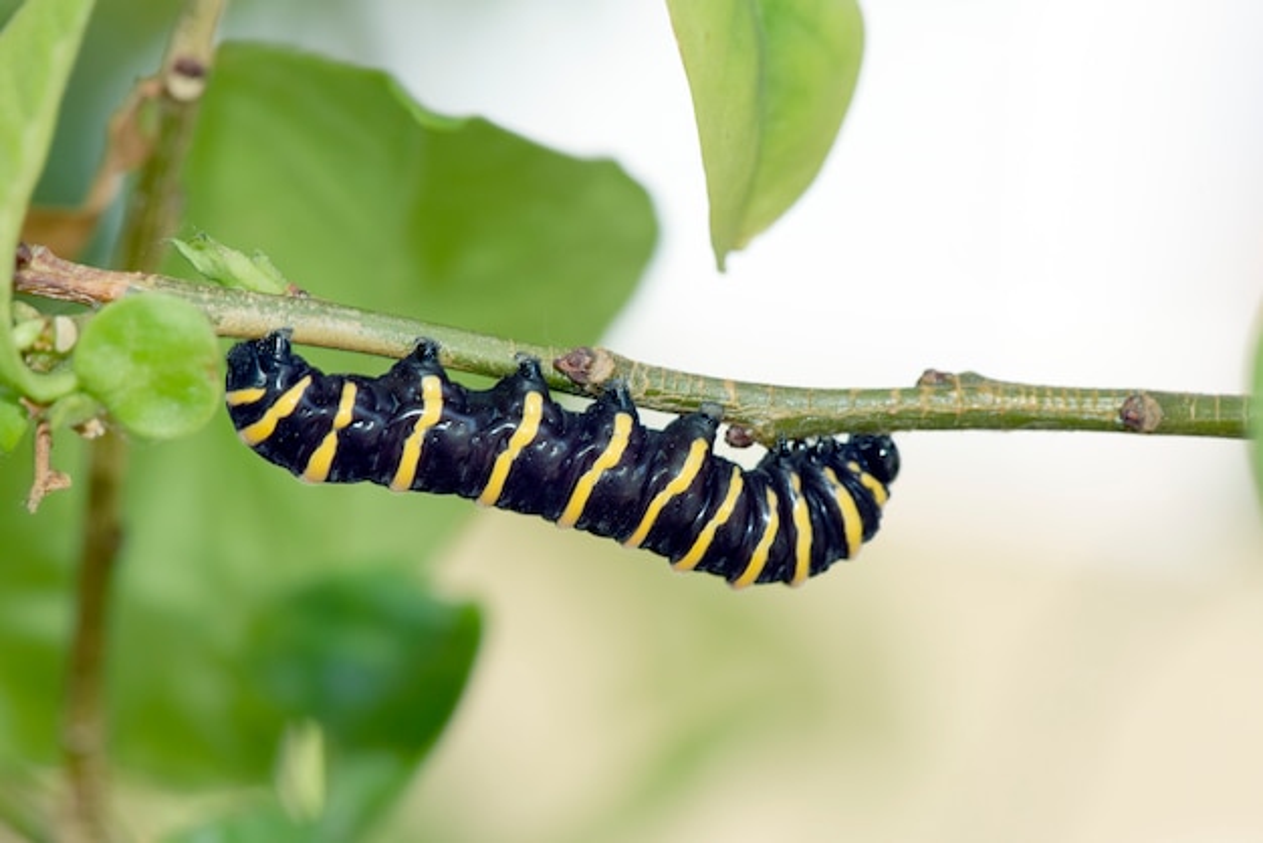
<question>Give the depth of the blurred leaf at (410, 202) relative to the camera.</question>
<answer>17.1 cm.</answer>
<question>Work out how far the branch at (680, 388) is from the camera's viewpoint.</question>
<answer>13.6 cm.</answer>
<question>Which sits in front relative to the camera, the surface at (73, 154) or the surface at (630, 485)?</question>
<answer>The surface at (630, 485).</answer>
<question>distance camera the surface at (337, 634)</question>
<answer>17.3 cm.</answer>
